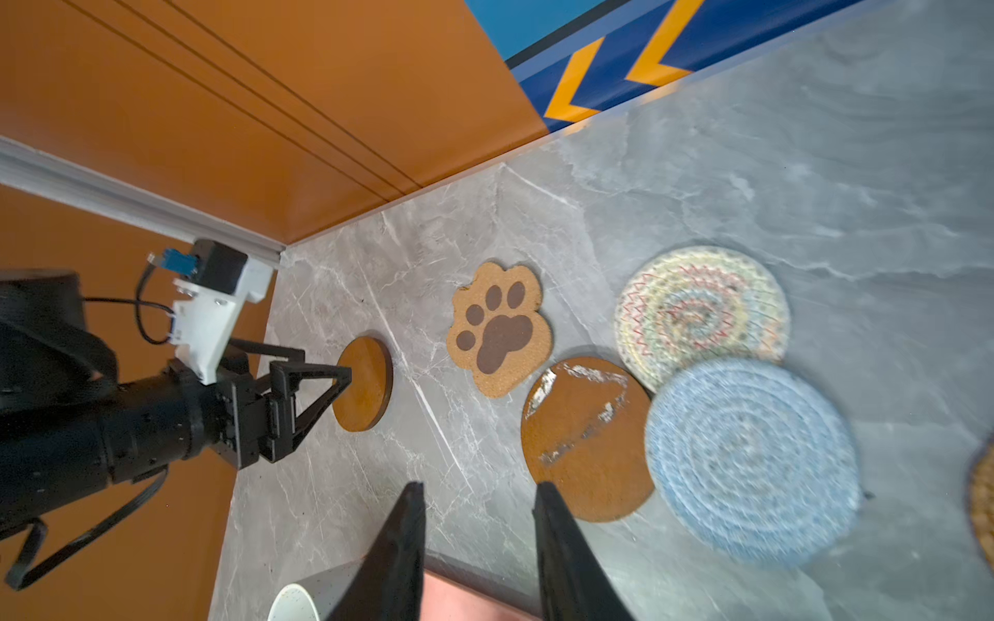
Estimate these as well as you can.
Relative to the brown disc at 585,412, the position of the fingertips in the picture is lower.
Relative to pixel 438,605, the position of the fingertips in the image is higher.
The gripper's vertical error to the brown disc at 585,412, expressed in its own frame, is 4.1 inches down.
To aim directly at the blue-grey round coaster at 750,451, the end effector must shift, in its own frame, down.
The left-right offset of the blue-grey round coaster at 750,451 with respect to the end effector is 6.3 inches to the right.
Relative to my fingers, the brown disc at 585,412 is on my right.
